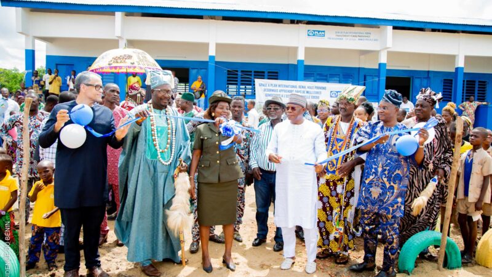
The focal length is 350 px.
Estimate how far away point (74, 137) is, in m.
3.17
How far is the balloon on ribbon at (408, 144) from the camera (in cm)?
334.6
